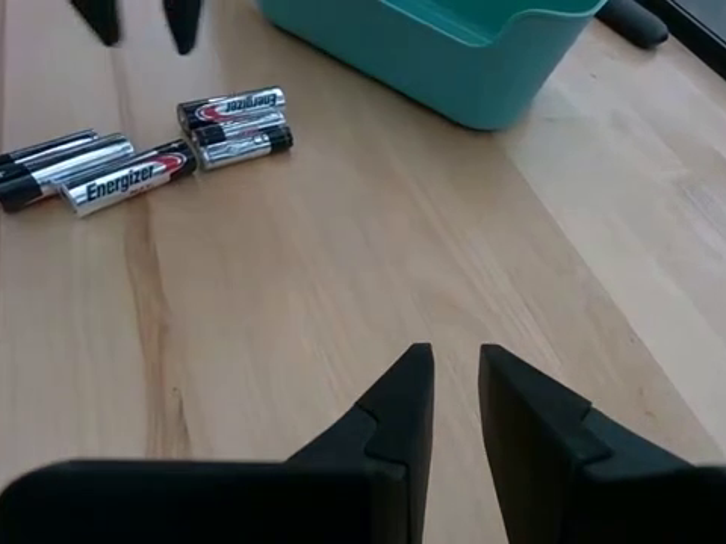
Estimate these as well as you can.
Sweeping sideways from the photo's centre, which direction gets you to the edge without ever passing the silvery battery located at (34,183), left or right?
right
If an object sitting exactly at the photo's centre swapped places with the thin battery located at (37,151), which way would the thin battery located at (37,151) move, right or left?
right
